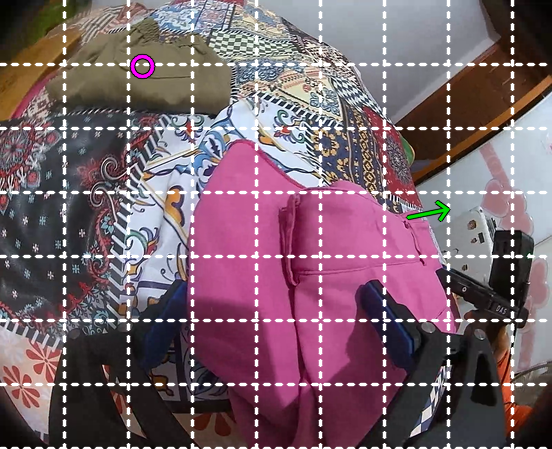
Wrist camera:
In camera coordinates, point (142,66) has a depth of 0.167 meters.
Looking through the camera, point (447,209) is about 1.024 meters away.
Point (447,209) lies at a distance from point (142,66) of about 1.520 meters.
